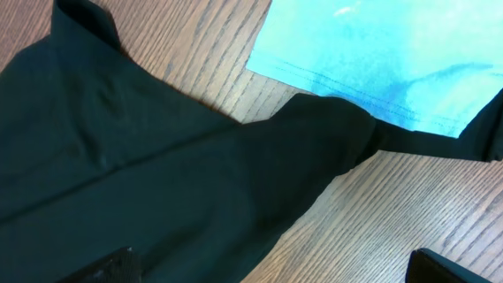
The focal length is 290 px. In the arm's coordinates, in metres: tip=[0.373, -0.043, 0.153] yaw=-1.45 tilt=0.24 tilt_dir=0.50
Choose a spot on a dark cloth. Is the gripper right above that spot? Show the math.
Dark cloth: pixel (481, 145)
Spot straight below the gripper: (290, 162)
Gap right in the image ≈ 0.151 m
Gap up in the image ≈ 0.018 m
Image right, in the arm's axes = (cos(yaw), sin(yaw)) = (cos(-1.45), sin(-1.45)) = (0.121, -0.993)
Image up, in the arm's axes = (-sin(yaw), cos(yaw)) = (0.993, 0.121)
Move = gap right × image right + gap up × image up = 0.151 × (0.121, -0.993) + 0.018 × (0.993, 0.121) = (0.036, -0.148) m
Goal = tip + move = (0.373, -0.043) + (0.036, -0.148) = (0.409, -0.191) m
Length of the move = √(0.036² + (-0.148)²) = 0.152 m
Lined up (within 0.02 m)? 0.152 ≥ 0.02, so no
